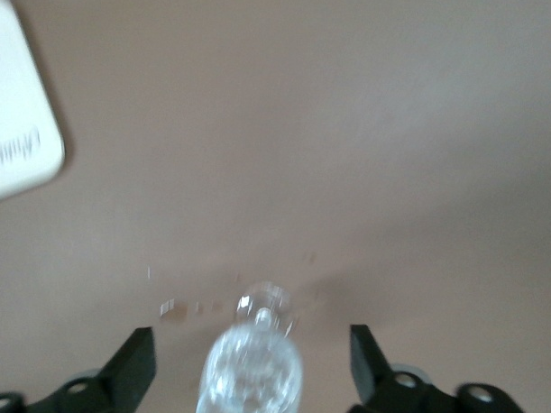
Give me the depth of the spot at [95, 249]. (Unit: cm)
Roughly 42.6 cm.
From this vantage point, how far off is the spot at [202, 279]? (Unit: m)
It's 0.422 m away.
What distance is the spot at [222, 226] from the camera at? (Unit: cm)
Approximately 41.9 cm.
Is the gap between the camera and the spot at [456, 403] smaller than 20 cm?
yes
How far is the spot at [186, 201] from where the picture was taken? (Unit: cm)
41.9 cm.
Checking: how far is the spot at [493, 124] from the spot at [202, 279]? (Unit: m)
Roughly 0.388 m in a straight line.
